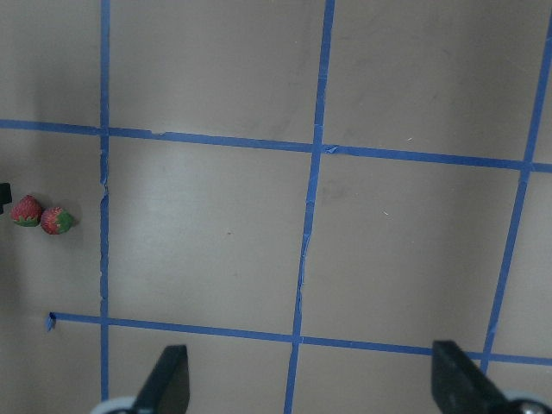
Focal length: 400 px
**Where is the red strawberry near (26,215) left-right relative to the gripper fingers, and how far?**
left by 11.9in

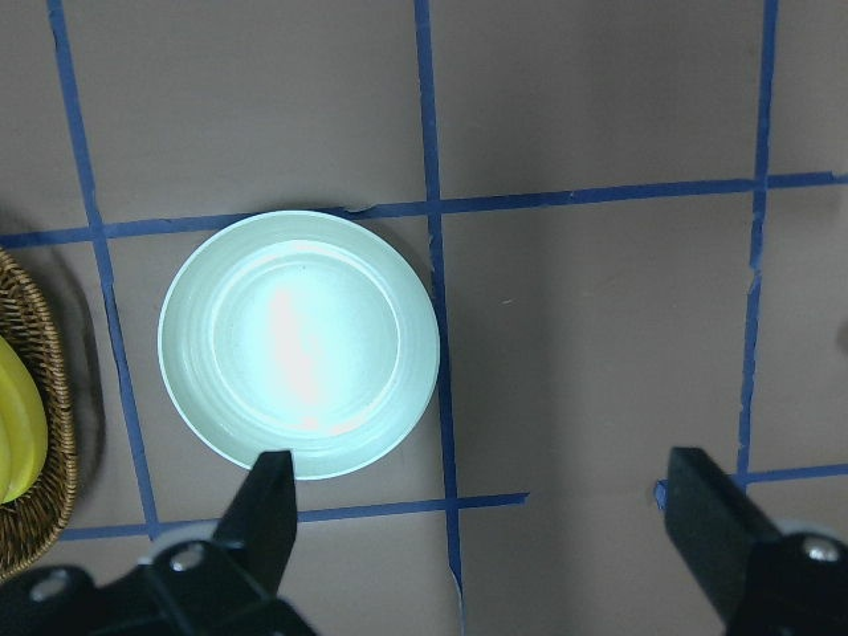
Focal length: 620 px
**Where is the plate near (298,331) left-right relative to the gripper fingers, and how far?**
left by 4.6in

